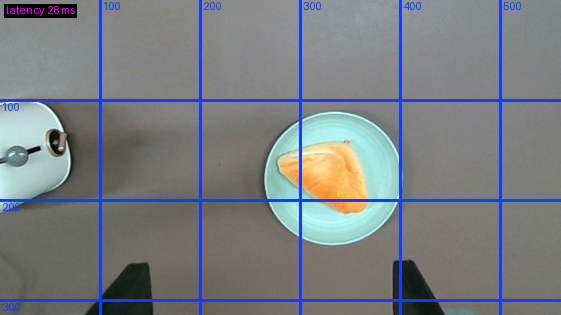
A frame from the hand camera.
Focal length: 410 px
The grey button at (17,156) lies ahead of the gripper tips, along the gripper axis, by 12 inches.
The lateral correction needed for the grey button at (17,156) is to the left.
